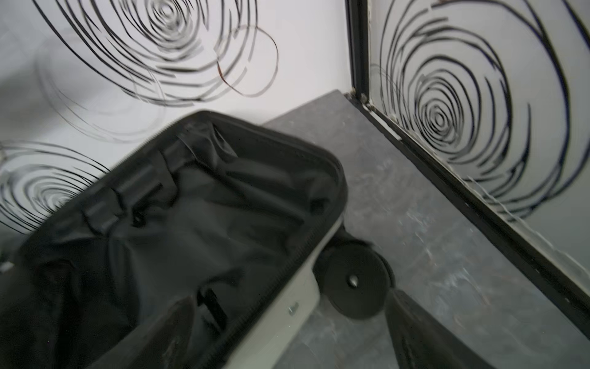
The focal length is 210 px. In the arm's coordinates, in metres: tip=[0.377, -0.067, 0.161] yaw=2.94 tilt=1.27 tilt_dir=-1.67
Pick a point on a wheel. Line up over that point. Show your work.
Wheel: pixel (354, 281)
Spot straight below the gripper: (339, 354)
Error right in the picture ≈ 0.028 m
Error up in the picture ≈ 0.039 m
Picture right, in the arm's axes = (cos(yaw), sin(yaw)) = (cos(2.94), sin(2.94)) = (-0.980, 0.200)
Picture up, in the arm's axes = (-sin(yaw), cos(yaw)) = (-0.200, -0.980)
Move = error right × picture right + error up × picture up = 0.028 × (-0.980, 0.200) + 0.039 × (-0.200, -0.980) = (-0.035, -0.033) m
New position = tip + move = (0.377, -0.067) + (-0.035, -0.033) = (0.342, -0.100) m
Length of the move = √((-0.035)² + (-0.033)²) = 0.048 m
Already lined up (within 0.02 m)? 0.048 ≥ 0.02, so no
